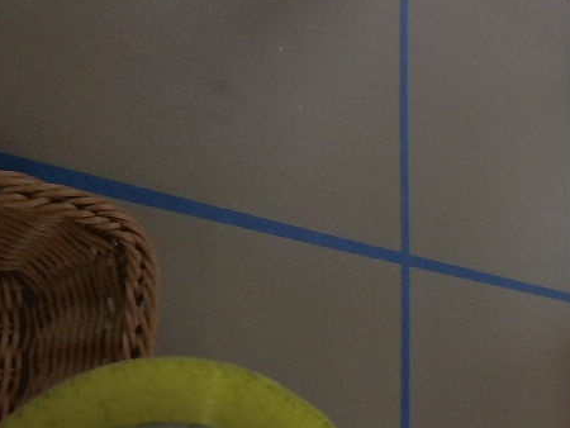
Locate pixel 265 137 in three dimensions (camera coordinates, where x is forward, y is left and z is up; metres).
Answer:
(0.416, 0.013, 0.053)

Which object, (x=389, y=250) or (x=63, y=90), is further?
(x=389, y=250)

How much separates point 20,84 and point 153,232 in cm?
10.6

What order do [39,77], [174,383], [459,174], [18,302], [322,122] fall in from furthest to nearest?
1. [459,174]
2. [322,122]
3. [39,77]
4. [18,302]
5. [174,383]

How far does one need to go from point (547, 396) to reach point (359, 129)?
333 mm

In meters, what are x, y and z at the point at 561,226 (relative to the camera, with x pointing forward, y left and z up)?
(0.634, -0.305, -0.013)

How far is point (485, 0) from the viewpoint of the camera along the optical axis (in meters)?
0.62

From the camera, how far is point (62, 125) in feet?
1.10

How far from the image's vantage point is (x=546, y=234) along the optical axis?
0.61m

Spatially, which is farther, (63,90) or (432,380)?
(432,380)

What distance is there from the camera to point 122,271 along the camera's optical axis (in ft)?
0.88

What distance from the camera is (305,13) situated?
1.508ft

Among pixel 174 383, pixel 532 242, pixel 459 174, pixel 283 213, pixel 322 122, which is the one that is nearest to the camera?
pixel 174 383

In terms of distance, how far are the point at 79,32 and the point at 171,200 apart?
0.356ft

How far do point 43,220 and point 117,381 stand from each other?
0.14 metres

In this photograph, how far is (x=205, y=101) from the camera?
392mm

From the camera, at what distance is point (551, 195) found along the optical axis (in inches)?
24.88

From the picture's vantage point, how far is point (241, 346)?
14.78 inches

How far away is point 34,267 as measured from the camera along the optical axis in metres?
0.28

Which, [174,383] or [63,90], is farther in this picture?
[63,90]

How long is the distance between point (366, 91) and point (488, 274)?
0.679ft

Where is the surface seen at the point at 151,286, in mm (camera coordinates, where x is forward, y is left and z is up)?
(272, 61, -33)

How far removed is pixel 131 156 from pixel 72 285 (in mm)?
100
